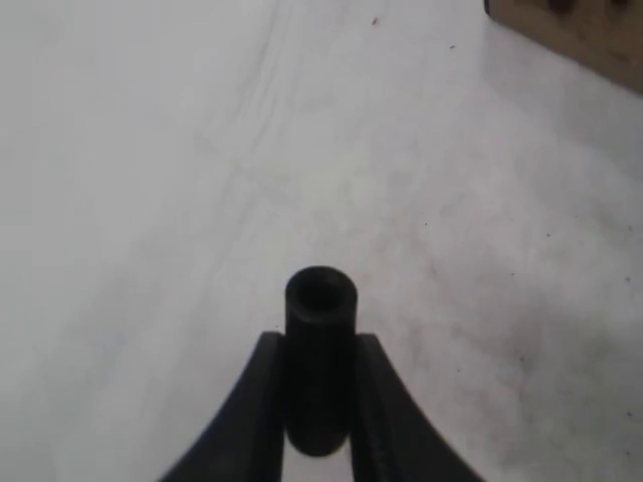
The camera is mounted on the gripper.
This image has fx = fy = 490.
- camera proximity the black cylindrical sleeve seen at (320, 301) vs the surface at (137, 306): The black cylindrical sleeve seen at (320, 301).
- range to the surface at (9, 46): 38.2 centimetres.
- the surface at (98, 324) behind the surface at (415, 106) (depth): 9.4 centimetres.
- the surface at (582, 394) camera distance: 22.2 centimetres.
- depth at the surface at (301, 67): 27.4 centimetres.
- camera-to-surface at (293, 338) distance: 10.2 centimetres.
